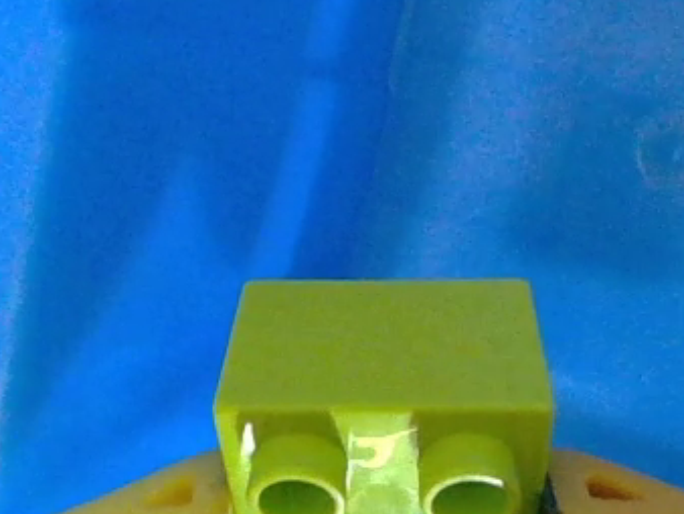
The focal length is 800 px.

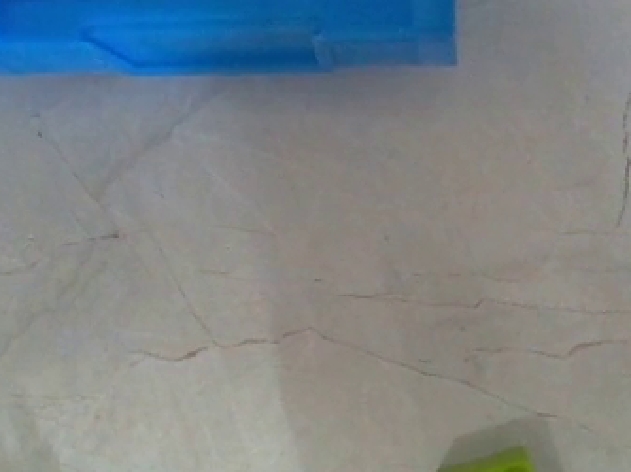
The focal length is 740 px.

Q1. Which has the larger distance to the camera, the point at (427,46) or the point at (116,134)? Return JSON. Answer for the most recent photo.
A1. {"value": "point at (116,134)"}

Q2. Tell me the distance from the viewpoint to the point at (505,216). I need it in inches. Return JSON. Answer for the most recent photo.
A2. {"value_in": 10.1}

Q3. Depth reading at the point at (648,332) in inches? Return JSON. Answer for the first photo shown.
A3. {"value_in": 6.6}

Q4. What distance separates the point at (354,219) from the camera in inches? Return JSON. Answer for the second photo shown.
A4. {"value_in": 10.5}

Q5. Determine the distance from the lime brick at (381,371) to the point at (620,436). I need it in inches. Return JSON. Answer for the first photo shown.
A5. {"value_in": 4.5}

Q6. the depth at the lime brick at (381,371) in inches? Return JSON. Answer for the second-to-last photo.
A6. {"value_in": 3.1}

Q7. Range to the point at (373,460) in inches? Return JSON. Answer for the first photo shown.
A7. {"value_in": 3.1}

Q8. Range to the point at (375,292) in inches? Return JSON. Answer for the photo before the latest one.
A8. {"value_in": 3.5}

